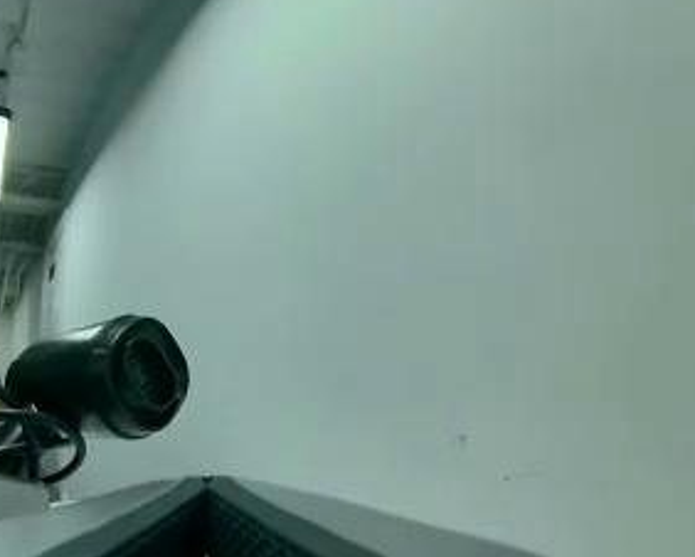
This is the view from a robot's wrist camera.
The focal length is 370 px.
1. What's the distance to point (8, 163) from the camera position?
1982 mm.
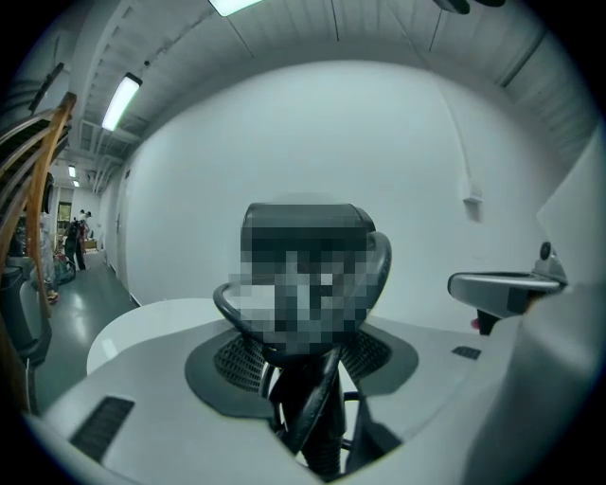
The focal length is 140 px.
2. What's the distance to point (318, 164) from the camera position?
552 mm.
